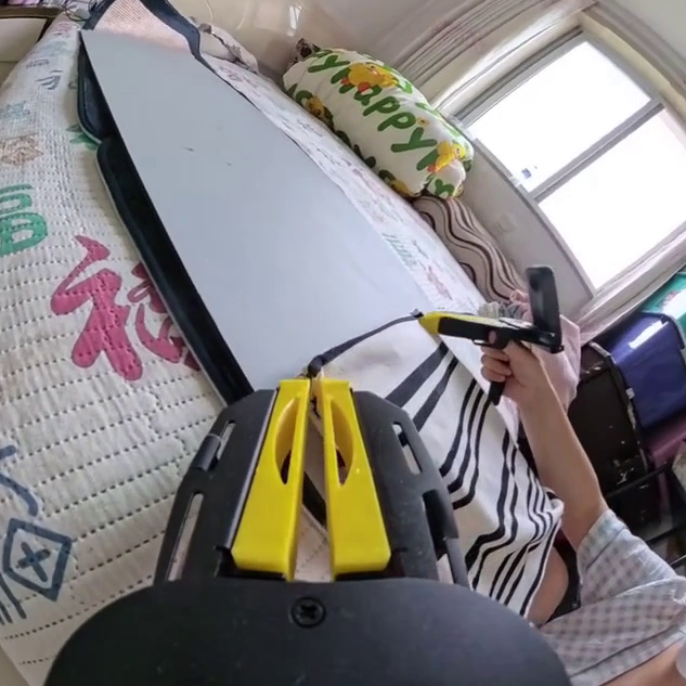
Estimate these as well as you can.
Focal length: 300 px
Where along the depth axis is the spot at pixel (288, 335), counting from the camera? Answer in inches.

9.2 in

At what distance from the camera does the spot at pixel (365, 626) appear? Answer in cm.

3.8 cm

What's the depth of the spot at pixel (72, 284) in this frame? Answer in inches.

5.4 in

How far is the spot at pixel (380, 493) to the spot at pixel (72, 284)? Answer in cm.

20.0 cm

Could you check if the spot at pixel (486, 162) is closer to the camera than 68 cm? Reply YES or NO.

NO

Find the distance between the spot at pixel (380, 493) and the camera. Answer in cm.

7.3 cm

